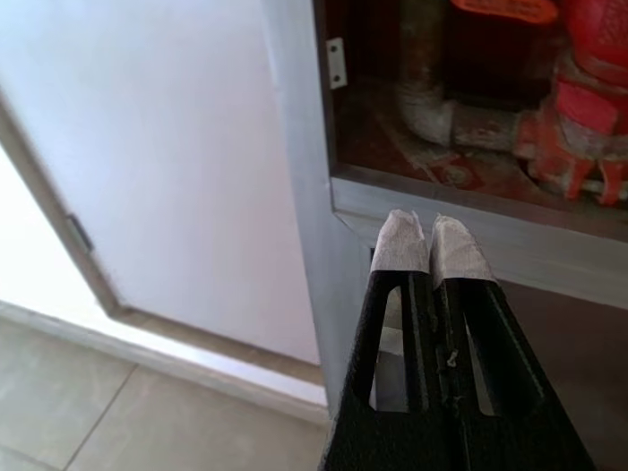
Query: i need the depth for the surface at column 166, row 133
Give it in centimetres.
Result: 88.6 centimetres
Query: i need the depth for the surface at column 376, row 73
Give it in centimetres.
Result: 59.5 centimetres
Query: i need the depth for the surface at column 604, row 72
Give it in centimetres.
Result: 38.0 centimetres
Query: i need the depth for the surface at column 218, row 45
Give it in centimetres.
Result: 72.4 centimetres
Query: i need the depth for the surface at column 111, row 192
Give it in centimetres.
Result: 106.4 centimetres
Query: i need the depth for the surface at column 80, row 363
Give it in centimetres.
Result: 153.2 centimetres
